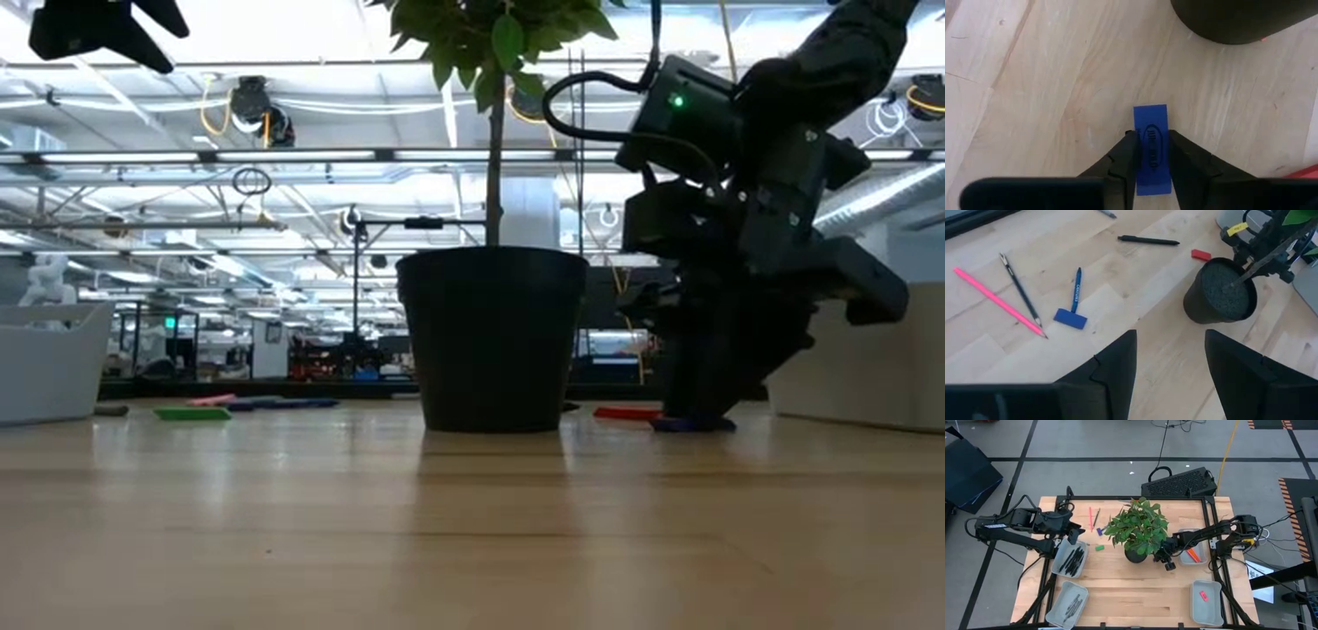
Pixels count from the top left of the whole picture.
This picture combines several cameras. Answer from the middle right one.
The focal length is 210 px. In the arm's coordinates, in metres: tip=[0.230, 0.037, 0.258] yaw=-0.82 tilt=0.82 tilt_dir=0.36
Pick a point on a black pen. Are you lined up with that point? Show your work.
Black pen: at (1148, 241)
Spot straight below the gripper: (1096, 376)
Offset right in the picture ~ 0.083 m
Offset up in the picture ~ 0.282 m
Picture right, in the arm's axes = (cos(yaw), sin(yaw)) = (cos(-0.82), sin(-0.82)) = (0.682, -0.731)
Picture up, in the arm's axes = (-sin(yaw), cos(yaw)) = (0.731, 0.682)
Move = offset right * picture right + offset up * picture up = 0.083 * (0.682, -0.731) + 0.282 * (0.731, 0.682) = (0.263, 0.132) m
New position = tip + move = (0.230, 0.037) + (0.263, 0.132) = (0.493, 0.169) m
Distance to move = sqrt(0.263**2 + 0.132**2) = 0.294 m
Lined up (within 0.02 m)? 0.294 >= 0.02, so no
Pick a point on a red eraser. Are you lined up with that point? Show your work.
Red eraser: at (1201, 255)
Spot straight below the gripper: (1096, 376)
Offset right in the picture ~ 0.218 m
Offset up in the picture ~ 0.278 m
Picture right, in the arm's axes = (cos(yaw), sin(yaw)) = (cos(-0.82), sin(-0.82)) = (0.682, -0.731)
Picture up, in the arm's axes = (-sin(yaw), cos(yaw)) = (0.731, 0.682)
Move = offset right * picture right + offset up * picture up = 0.218 * (0.682, -0.731) + 0.278 * (0.731, 0.682) = (0.352, 0.030) m
New position = tip + move = (0.230, 0.037) + (0.352, 0.030) = (0.582, 0.067) m
Distance to move = sqrt(0.352**2 + 0.030**2) = 0.353 m
Lined up (within 0.02 m)? 0.353 >= 0.02, so no
